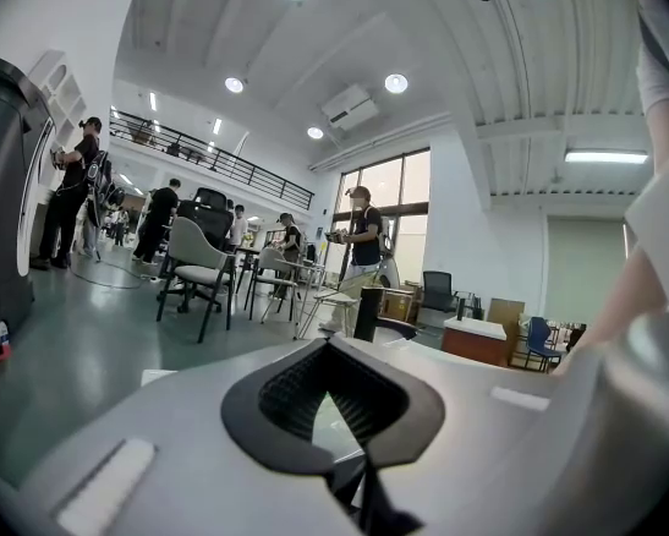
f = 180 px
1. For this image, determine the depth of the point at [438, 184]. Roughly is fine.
roughly 366 centimetres
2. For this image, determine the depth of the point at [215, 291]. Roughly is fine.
roughly 109 centimetres
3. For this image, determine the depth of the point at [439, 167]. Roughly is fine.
roughly 365 centimetres
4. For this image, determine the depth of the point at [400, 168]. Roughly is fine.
roughly 480 centimetres
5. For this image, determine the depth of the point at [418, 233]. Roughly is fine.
roughly 425 centimetres
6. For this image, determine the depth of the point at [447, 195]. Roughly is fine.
roughly 352 centimetres
